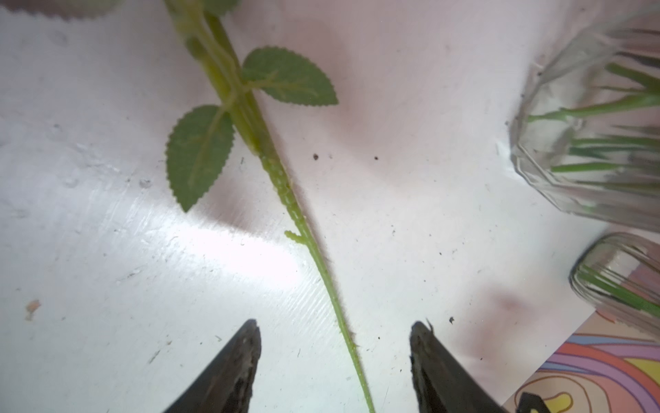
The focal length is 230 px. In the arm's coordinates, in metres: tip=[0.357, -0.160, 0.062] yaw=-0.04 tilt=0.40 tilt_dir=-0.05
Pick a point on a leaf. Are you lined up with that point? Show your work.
Leaf: at (280, 72)
Spot straight below the gripper: (299, 258)
Gap right in the image ≈ -0.003 m
Gap up in the image ≈ 0.089 m
Image right, in the arm's axes = (cos(yaw), sin(yaw)) = (cos(-0.04), sin(-0.04)) = (0.999, -0.040)
Image up, in the arm's axes = (-sin(yaw), cos(yaw)) = (0.040, 0.999)
Move = gap right * image right + gap up * image up = -0.003 * (0.999, -0.040) + 0.089 * (0.040, 0.999) = (0.001, 0.089) m
Goal = tip + move = (0.357, -0.160) + (0.001, 0.089) = (0.358, -0.071) m
Length of the move = sqrt(0.001^2 + 0.089^2) = 0.089 m
Lined up (within 0.02 m)? 0.089 >= 0.02, so no
